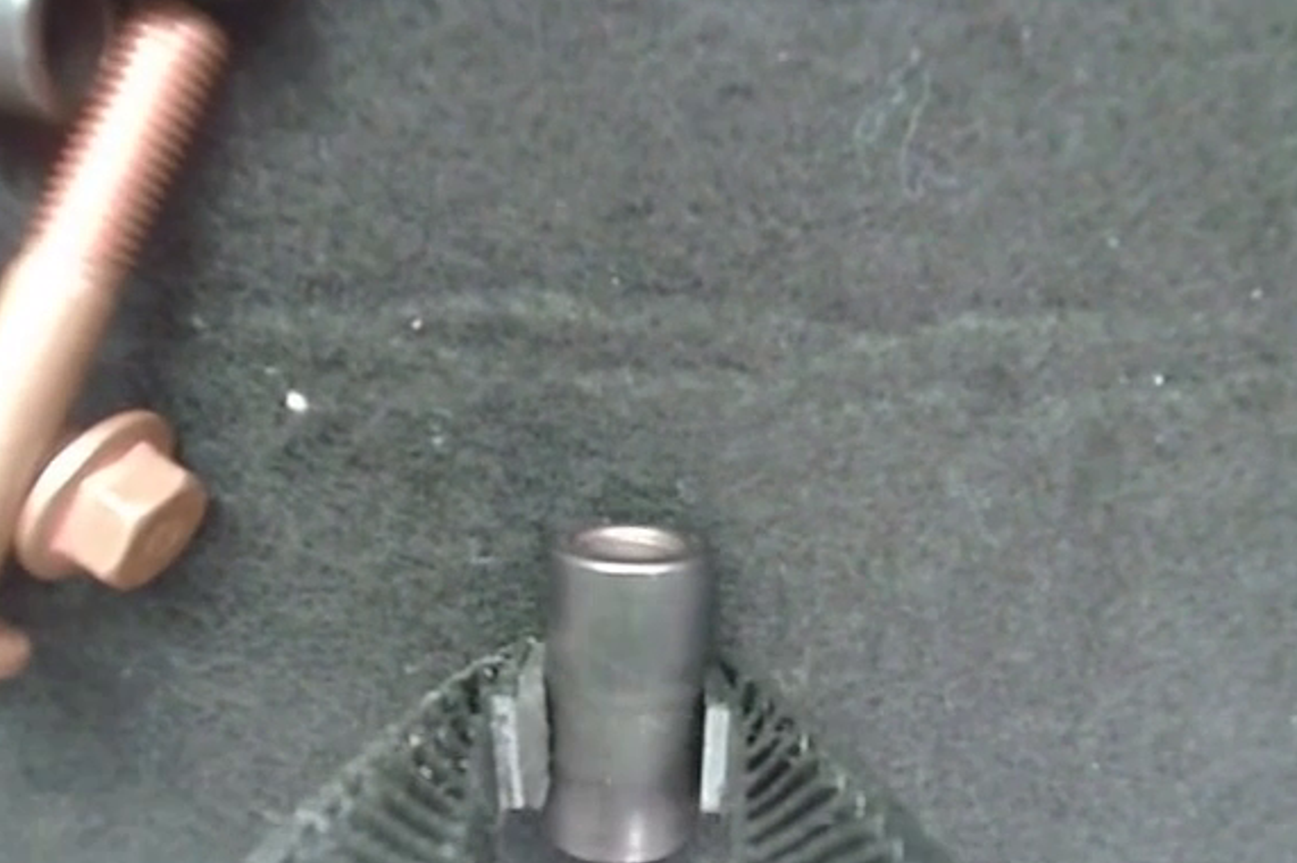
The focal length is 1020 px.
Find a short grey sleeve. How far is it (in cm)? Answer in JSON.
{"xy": [630, 650], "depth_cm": 10.7}
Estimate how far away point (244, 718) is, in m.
0.127
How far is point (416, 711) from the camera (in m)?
0.111
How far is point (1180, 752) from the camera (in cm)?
12.1
